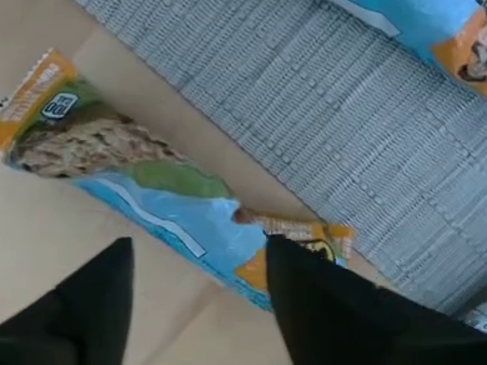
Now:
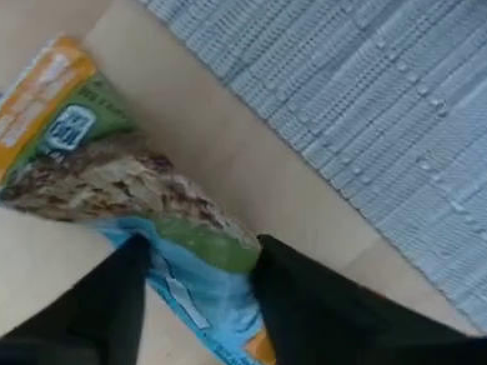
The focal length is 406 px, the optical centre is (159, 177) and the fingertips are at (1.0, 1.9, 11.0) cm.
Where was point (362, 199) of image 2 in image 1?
[286, 175]
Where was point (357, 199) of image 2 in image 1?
[282, 175]
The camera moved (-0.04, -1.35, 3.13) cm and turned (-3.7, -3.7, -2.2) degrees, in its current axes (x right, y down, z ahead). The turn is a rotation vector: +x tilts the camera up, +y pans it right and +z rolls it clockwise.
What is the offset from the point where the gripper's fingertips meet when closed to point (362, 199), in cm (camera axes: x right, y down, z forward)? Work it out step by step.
Match in image 1: (286, 175)
Lens distortion: small
With the camera's turn undone = (286, 175) rotated by (3.7, 3.7, 2.2) degrees = (316, 154)
Disparity in x = 316 − 362 = -46 px
Pixels from centre = 316 − 159 = 157 px
Depth = (focal length × move right − pixels from centre × move ahead) ÷ disparity = (406 × (-0.04) − 157 × 3.13) ÷ (-46) = (-16.24 − 491.41) ÷ (-46) = -507.65 ÷ (-46) = 11.0 cm
Right of the camera = (x − centre x) × depth ÷ focal length = (362 − 159) × 11.0 ÷ 406 = 5.5 cm
Down from the camera = (y − centre y) × depth ÷ focal length = (199 − 177) × 11.0 ÷ 406 = 0.6 cm
Offset = (right, down, depth) − fingertips = (5.5, 0.6, 11.0) − (1.0, 1.9, 11.0) = (4.5, -1.3, 0.0) cm
Between the fingers? maybe
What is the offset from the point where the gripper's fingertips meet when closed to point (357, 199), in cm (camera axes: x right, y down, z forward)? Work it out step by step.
Match in image 1: (282, 175)
Lens distortion: small
With the camera's turn undone = (282, 175) rotated by (3.7, 3.7, 2.2) degrees = (312, 154)
Disparity in x = 312 − 357 = -45 px
Pixels from centre = 312 − 159 = 153 px
Depth = (focal length × move right − pixels from centre × move ahead) ÷ disparity = (406 × (-0.04) − 153 × 3.13) ÷ (-45) = (-16.24 − 478.89) ÷ (-45) = -495.13 ÷ (-45) = 11.0 cm
Right of the camera = (x − centre x) × depth ÷ focal length = (357 − 159) × 11.0 ÷ 406 = 5.4 cm
Down from the camera = (y − centre y) × depth ÷ focal length = (199 − 177) × 11.0 ÷ 406 = 0.6 cm
Offset = (right, down, depth) − fingertips = (5.4, 0.6, 11.0) − (1.0, 1.9, 11.0) = (4.4, -1.3, 0.0) cm
Between the fingers? maybe
